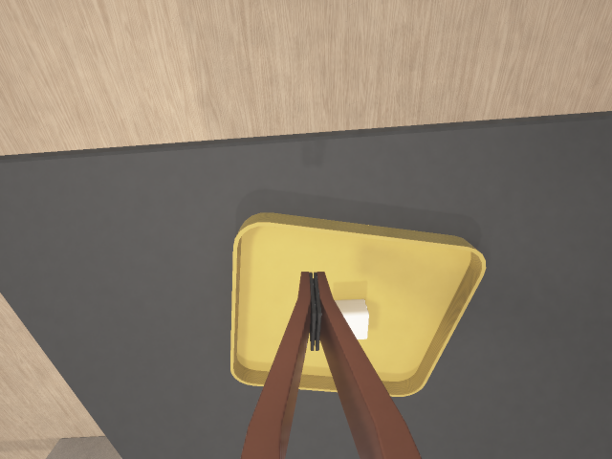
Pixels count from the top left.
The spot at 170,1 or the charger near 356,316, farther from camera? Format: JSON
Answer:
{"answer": "spot at 170,1"}
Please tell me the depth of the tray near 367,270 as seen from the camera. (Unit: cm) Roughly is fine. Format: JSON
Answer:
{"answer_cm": 22}
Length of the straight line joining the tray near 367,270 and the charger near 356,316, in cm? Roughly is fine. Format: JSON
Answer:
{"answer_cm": 4}
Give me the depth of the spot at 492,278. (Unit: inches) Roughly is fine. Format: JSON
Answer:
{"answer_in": 9}
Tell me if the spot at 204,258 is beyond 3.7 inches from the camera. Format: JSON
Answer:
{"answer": true}
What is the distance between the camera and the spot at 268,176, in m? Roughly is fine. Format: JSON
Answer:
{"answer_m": 0.19}
